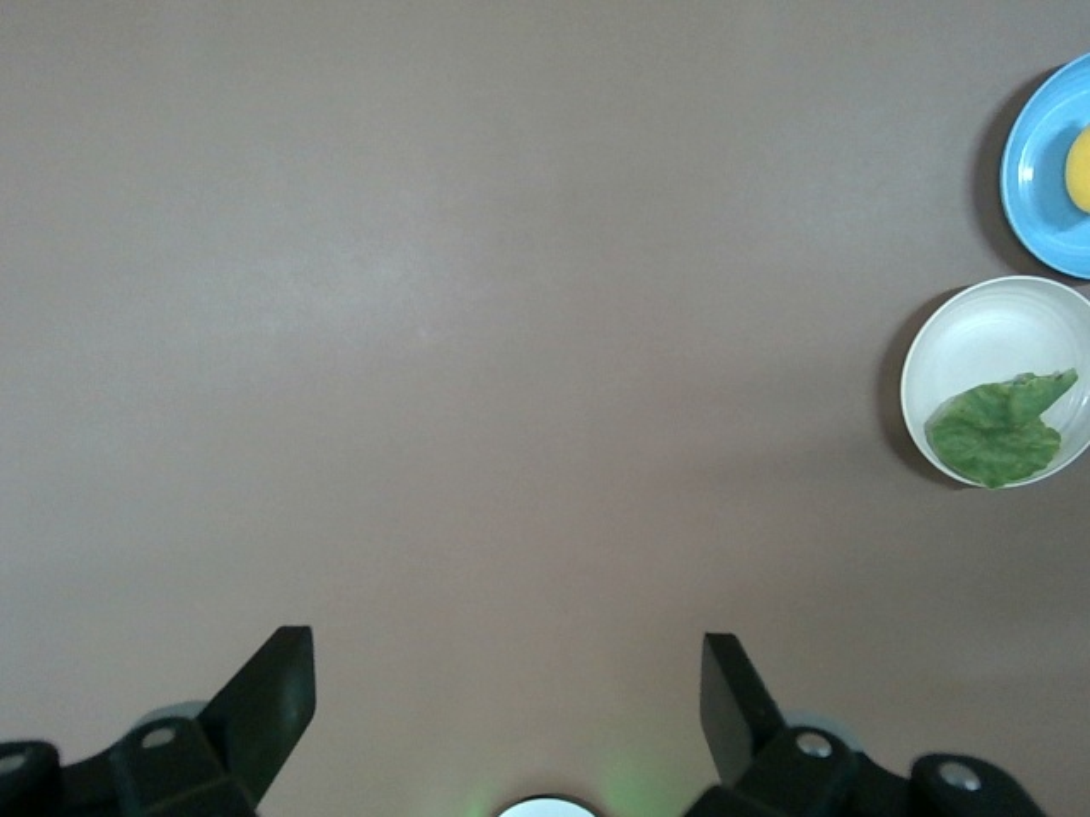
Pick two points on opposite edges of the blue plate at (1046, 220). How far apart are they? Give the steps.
True span: about 15.4 cm
Edge pixels: (1044, 82), (1044, 262)
Span in the image = 262 - 82 = 180 px
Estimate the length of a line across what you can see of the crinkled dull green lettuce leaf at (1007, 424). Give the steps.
True span: about 9.6 cm
Edge pixels: (994, 383), (1025, 476)
Span in the image = sqrt((1025 - 994)^2 + (476 - 383)^2) = 98 px
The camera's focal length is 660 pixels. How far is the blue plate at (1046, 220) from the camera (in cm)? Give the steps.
Depth = focal length * true span / span in the image = 660 * 15.4 / 180 = 56.5 cm
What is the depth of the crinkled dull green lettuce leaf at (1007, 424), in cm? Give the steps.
Depth = focal length * true span / span in the image = 660 * 9.6 / 98 = 64.7 cm
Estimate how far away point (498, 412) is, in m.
0.650
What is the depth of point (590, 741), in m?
0.703
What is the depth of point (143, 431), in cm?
66.1
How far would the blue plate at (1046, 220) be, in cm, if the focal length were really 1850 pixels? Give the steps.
Depth = focal length * true span / span in the image = 1850 * 15.4 / 180 = 158.3 cm
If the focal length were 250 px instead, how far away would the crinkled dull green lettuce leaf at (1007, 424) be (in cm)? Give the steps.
Depth = focal length * true span / span in the image = 250 * 9.6 / 98 = 24.5 cm
